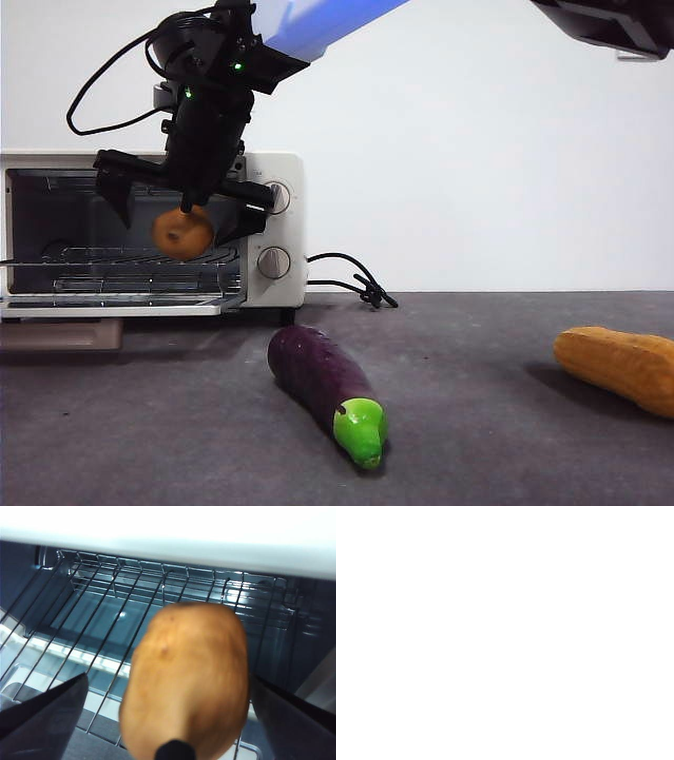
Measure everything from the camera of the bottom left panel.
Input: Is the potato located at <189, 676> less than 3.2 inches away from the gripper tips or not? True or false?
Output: True
